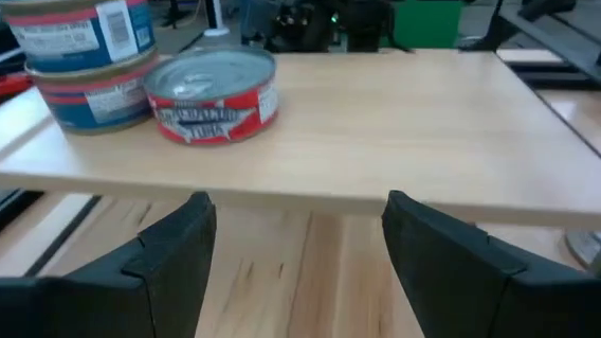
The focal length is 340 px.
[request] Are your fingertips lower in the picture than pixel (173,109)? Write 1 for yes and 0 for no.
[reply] 1
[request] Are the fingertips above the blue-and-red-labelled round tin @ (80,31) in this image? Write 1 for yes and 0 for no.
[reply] 0
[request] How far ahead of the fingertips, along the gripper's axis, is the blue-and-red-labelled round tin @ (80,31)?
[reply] 9.6 cm
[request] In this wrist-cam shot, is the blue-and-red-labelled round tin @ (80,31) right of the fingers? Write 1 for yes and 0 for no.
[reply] 0
